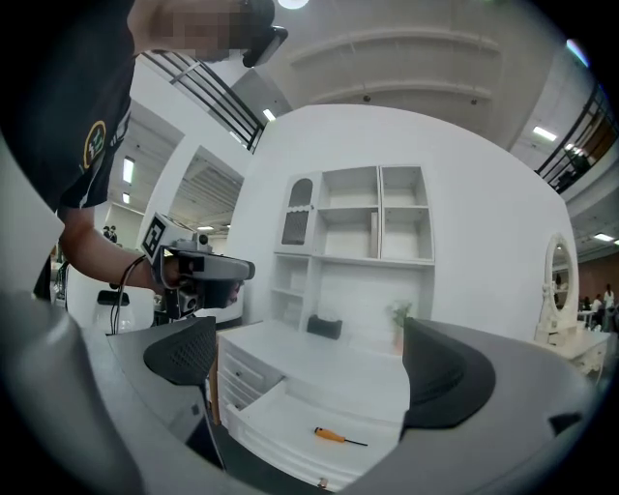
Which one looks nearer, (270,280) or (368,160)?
(270,280)

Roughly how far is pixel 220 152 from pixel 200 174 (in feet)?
2.458

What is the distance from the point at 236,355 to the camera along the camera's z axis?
1.796 feet

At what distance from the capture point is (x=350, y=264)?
102.8cm

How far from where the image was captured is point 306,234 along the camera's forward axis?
96.1cm

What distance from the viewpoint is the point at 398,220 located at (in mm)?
915

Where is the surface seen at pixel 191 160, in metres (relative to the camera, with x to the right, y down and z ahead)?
(-1.261, -0.950, 1.179)

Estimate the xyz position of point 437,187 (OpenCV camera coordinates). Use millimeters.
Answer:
(1014, -480, 875)

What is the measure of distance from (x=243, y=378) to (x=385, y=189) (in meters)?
1.527

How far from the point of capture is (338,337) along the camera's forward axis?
0.823m

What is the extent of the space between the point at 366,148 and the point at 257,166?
4.686 feet

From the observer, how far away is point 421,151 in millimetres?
988

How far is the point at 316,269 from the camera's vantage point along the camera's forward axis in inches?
39.22

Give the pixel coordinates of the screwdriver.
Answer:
(338, 437)

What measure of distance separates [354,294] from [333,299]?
157 mm

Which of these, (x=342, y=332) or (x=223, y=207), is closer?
(x=342, y=332)

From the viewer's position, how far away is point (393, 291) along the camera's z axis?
0.866 metres

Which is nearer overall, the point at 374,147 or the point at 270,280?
the point at 270,280
